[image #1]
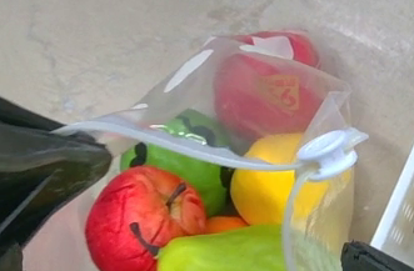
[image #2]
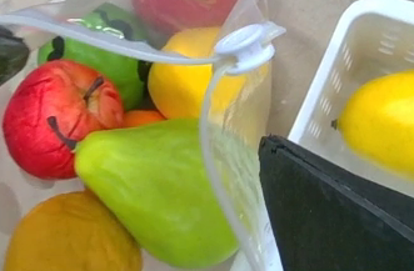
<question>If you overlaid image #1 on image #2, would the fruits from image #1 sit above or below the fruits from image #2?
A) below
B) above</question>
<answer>A</answer>
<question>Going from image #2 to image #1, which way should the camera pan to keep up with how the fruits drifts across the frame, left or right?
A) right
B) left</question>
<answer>A</answer>
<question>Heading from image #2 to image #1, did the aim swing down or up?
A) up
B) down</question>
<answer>A</answer>
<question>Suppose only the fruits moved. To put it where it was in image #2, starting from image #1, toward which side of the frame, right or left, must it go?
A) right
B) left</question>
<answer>B</answer>
